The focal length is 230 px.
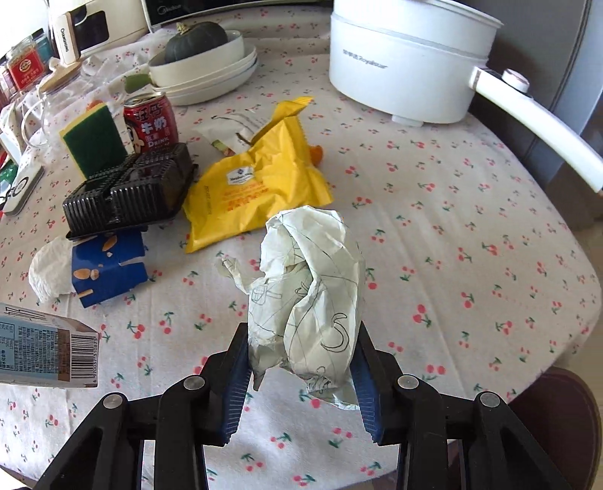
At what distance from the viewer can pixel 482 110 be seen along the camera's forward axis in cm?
42.3

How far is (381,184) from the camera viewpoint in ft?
0.814

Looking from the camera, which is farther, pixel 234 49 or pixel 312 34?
pixel 312 34

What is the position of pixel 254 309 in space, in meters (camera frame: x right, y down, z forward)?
(-0.017, 0.019, 0.094)

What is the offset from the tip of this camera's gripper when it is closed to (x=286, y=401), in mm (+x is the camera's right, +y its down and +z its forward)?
(-11, 52, 20)

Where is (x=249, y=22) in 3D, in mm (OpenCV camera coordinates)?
(-93, -409, 355)

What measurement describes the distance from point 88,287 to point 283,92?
1.139ft

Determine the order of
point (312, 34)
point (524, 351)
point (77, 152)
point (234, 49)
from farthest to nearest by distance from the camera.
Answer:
1. point (312, 34)
2. point (234, 49)
3. point (77, 152)
4. point (524, 351)

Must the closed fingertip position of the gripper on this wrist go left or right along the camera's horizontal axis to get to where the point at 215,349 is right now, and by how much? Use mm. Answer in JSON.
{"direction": "left", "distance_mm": 60}

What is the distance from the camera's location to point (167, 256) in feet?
0.702

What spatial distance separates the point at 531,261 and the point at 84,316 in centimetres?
42.0

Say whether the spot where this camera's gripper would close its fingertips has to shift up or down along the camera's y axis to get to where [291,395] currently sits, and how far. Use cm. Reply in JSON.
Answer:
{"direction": "down", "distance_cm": 4.9}

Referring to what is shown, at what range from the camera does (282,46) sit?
0.410 meters

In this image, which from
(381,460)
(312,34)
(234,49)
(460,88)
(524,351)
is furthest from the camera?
(312,34)

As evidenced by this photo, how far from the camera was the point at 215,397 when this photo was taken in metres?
0.071

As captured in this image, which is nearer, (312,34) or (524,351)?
(524,351)

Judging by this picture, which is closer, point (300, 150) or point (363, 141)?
point (300, 150)

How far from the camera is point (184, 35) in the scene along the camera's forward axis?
280 mm

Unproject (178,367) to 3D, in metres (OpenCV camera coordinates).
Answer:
(-0.086, 0.079, 0.167)

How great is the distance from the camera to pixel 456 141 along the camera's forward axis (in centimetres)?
30.1

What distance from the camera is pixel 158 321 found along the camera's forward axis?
0.604 feet

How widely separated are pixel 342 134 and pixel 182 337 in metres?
0.262

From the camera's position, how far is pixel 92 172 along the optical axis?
23.2 centimetres

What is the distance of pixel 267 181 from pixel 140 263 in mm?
119

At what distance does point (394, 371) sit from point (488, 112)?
58.0cm

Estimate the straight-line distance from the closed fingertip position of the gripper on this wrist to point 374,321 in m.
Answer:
0.067

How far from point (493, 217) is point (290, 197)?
207 mm
